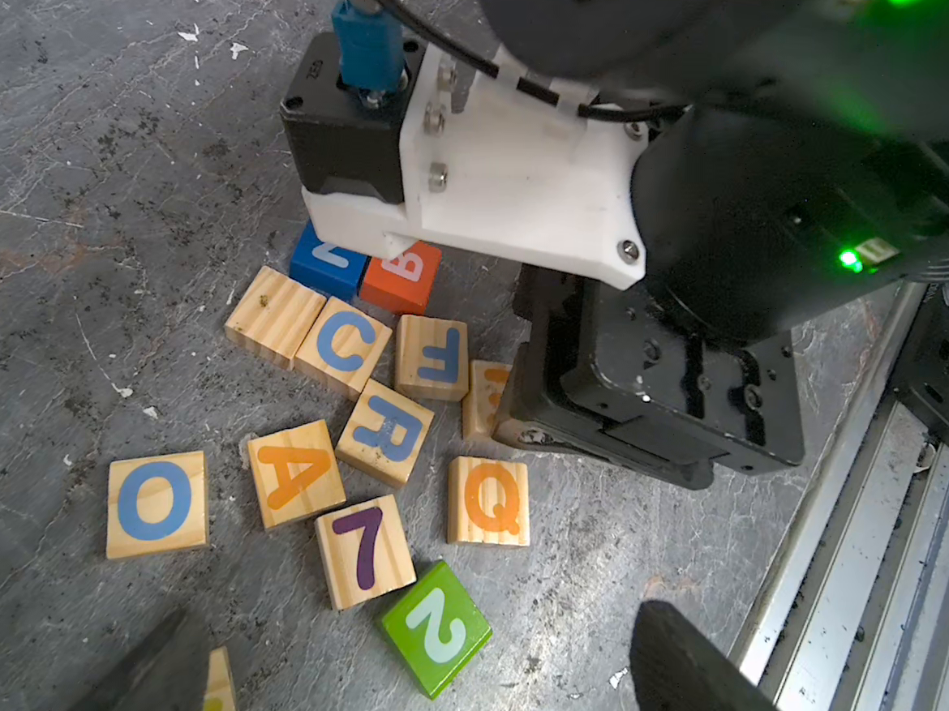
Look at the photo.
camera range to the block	0.20 m
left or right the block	left
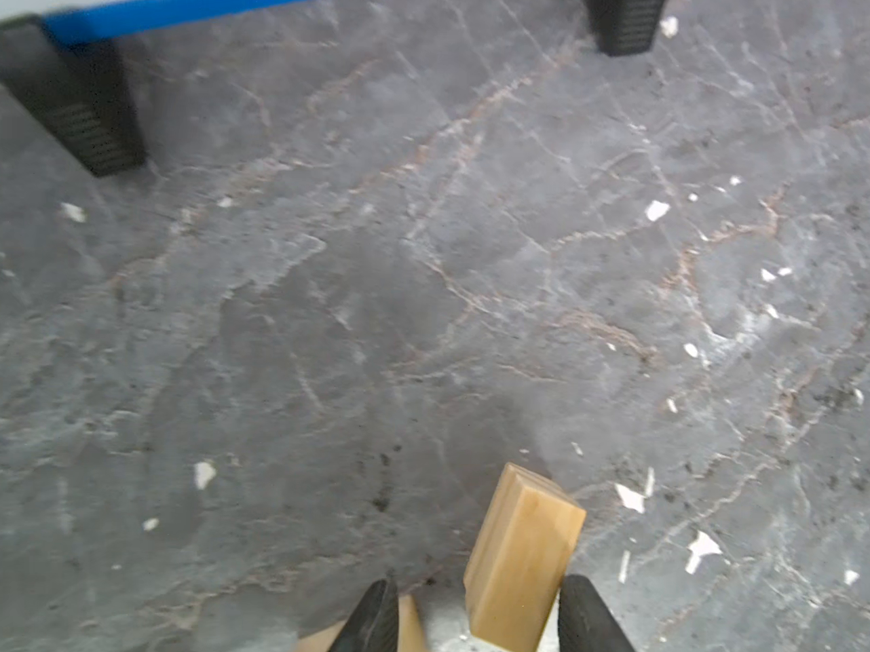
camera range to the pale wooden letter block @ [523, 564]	0.09 m
